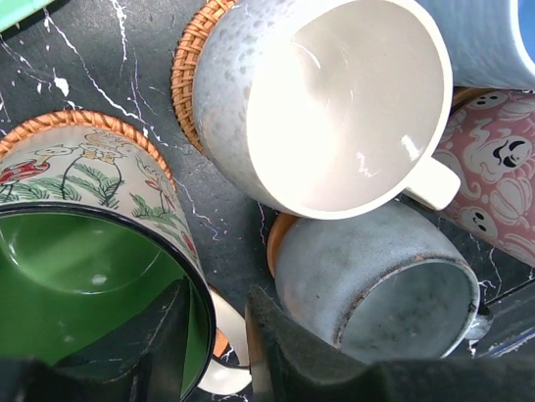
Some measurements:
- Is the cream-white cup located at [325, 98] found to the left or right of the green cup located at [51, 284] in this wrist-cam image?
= right
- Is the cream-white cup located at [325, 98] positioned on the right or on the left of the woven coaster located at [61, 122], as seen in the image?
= right
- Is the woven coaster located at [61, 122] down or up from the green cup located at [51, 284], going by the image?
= up
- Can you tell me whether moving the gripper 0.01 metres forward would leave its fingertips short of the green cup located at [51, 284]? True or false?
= True.
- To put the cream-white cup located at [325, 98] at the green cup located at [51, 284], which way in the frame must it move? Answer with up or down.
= down
